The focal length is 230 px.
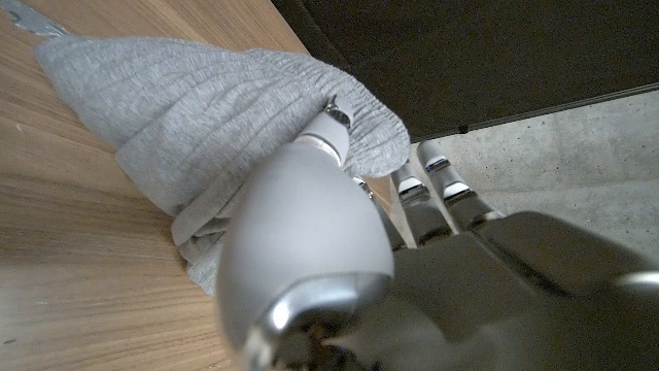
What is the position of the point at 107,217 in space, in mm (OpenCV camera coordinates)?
(-197, 18, 202)

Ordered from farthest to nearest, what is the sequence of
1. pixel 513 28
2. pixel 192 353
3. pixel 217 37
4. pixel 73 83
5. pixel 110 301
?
pixel 513 28
pixel 217 37
pixel 192 353
pixel 110 301
pixel 73 83

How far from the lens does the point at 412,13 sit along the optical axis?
0.392 metres

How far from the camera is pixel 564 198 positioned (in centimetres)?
62.0

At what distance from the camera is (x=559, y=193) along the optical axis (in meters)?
0.627

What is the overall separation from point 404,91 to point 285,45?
29.6 cm

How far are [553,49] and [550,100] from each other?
162mm

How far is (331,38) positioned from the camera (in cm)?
44.7

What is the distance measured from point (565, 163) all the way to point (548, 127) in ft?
0.358

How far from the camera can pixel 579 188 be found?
609mm

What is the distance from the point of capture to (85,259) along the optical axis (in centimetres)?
18.9

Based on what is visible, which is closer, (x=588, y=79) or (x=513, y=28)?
(x=513, y=28)

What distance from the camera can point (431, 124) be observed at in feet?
2.196

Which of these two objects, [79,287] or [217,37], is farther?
[217,37]

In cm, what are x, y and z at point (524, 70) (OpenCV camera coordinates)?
(40.7, -24.1, 47.6)

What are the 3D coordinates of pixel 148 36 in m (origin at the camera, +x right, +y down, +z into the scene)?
(-0.191, -0.155, 0.241)

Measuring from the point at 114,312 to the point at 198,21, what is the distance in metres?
0.311

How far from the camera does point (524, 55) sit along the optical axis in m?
0.444

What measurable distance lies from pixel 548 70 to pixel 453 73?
18.3 cm

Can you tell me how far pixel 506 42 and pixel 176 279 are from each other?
0.626 metres

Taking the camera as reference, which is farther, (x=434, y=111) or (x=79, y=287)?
(x=434, y=111)

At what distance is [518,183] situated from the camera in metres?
0.680

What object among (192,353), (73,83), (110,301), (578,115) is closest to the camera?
(73,83)
